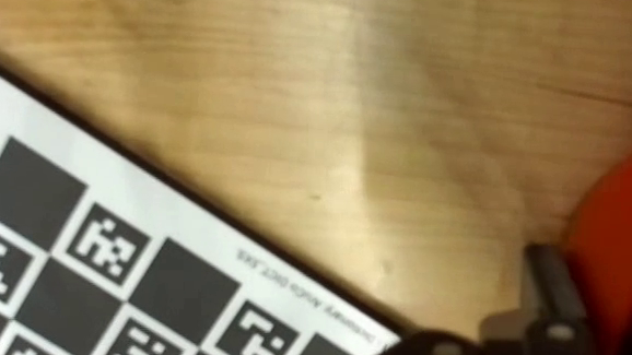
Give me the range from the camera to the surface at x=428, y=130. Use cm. about 17.6cm
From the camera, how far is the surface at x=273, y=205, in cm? about 18.6cm
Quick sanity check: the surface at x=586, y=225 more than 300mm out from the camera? no
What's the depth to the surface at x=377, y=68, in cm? about 17.5cm
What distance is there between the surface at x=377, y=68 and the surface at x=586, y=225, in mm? about 56mm
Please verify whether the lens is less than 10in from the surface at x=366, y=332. yes
